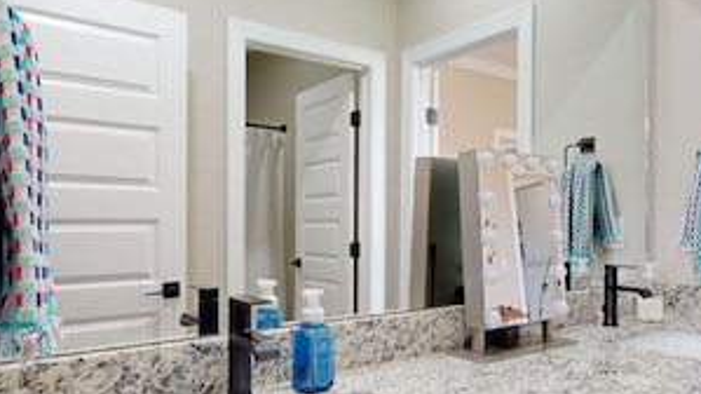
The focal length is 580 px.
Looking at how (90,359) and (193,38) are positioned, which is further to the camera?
(193,38)

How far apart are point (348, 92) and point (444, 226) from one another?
1.30 feet

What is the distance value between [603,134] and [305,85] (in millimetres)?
1056

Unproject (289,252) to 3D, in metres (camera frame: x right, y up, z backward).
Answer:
(-0.12, -0.11, -1.20)

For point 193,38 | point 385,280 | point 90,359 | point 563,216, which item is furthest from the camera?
point 563,216

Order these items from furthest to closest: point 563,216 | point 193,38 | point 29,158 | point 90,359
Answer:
point 563,216
point 193,38
point 90,359
point 29,158

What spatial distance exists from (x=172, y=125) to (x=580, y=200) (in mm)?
1244

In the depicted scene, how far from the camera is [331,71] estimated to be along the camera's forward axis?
1306mm

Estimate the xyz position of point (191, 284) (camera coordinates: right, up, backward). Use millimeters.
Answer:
(-280, -160, -1074)

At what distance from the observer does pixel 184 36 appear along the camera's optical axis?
1.10m

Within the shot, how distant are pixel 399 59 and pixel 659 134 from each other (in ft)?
3.34

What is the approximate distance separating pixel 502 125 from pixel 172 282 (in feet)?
3.17

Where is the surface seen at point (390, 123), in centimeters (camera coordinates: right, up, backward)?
(10, 17, -139)

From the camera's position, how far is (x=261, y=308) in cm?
108

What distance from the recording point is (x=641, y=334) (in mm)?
1550

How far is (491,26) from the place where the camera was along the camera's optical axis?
5.13 ft

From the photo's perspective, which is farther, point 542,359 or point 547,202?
point 547,202

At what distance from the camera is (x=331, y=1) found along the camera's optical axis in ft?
4.27

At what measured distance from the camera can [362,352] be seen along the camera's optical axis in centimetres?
123

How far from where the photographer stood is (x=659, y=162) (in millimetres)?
1849

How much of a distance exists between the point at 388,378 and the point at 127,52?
756mm

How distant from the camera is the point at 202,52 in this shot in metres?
1.12

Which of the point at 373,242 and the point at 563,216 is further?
the point at 563,216
